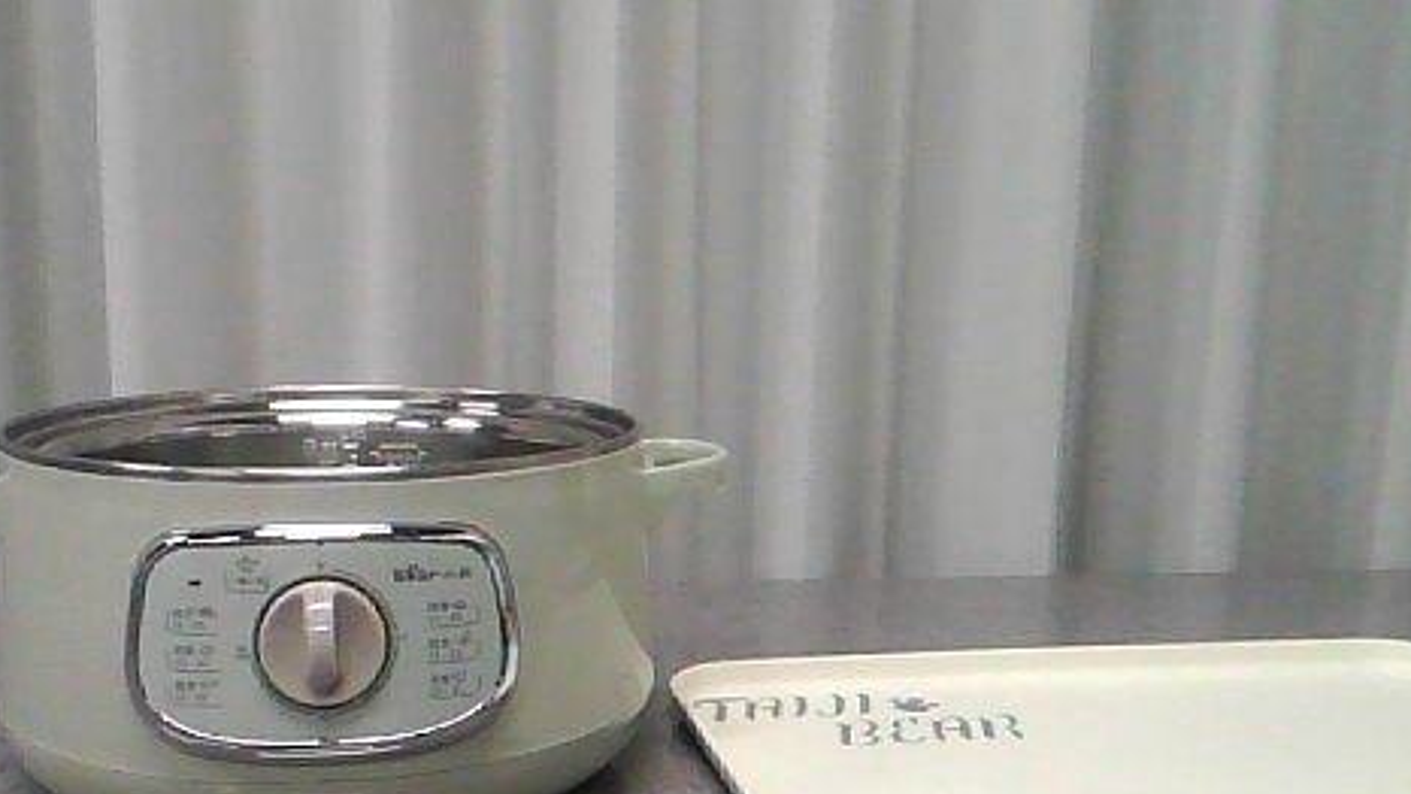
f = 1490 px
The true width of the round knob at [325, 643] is 3.9 cm.
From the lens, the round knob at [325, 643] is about 44.2 cm away.
